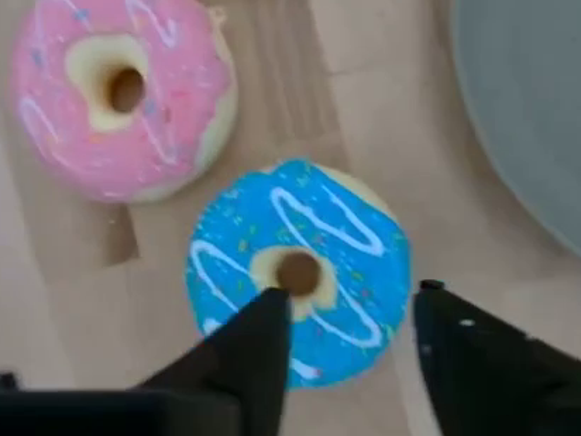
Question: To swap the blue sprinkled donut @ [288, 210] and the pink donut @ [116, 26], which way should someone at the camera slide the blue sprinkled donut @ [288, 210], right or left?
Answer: left

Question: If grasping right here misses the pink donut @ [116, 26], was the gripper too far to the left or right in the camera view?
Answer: right

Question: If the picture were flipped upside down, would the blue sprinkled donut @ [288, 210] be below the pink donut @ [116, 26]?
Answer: no

